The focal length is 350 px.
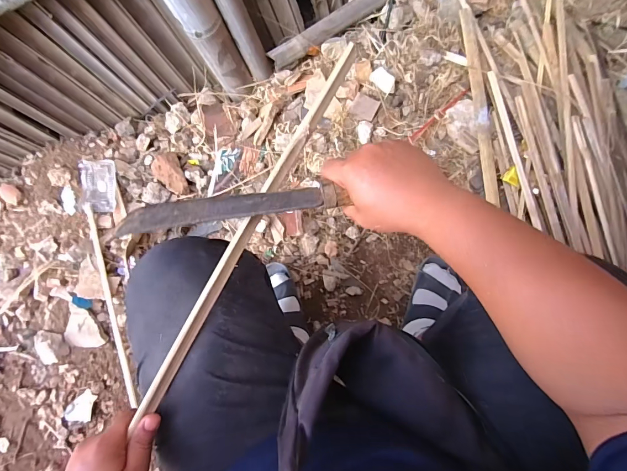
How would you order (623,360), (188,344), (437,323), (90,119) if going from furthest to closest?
(90,119)
(437,323)
(188,344)
(623,360)

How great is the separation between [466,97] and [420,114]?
0.10 meters

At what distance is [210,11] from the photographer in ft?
2.14

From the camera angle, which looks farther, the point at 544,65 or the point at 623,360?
the point at 544,65

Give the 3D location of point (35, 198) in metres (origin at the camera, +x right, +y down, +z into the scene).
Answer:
(-0.657, -0.087, 0.835)

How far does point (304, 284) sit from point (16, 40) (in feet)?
2.31

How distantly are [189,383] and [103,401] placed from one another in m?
0.59

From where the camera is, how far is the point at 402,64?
807 millimetres

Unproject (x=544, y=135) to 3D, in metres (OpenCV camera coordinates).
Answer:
(0.464, -0.200, 0.696)

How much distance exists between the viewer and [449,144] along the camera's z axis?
79.6 cm

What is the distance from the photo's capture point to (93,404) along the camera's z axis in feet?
2.65

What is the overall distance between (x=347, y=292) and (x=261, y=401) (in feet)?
1.32

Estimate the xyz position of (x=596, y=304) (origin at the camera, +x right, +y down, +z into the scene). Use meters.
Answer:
(0.206, 0.050, 0.252)

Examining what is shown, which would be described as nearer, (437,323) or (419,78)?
(437,323)

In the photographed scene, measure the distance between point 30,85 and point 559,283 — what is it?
92.9cm

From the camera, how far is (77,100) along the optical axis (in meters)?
0.78

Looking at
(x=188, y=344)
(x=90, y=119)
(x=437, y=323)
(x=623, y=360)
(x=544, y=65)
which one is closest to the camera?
(x=623, y=360)

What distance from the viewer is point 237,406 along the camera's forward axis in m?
0.40

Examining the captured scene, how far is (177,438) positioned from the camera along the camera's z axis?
1.272 feet

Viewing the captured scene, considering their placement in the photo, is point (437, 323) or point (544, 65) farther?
point (544, 65)

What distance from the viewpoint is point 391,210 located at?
1.073ft

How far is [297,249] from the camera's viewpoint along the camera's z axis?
803mm

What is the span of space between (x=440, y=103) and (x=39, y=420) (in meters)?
1.19
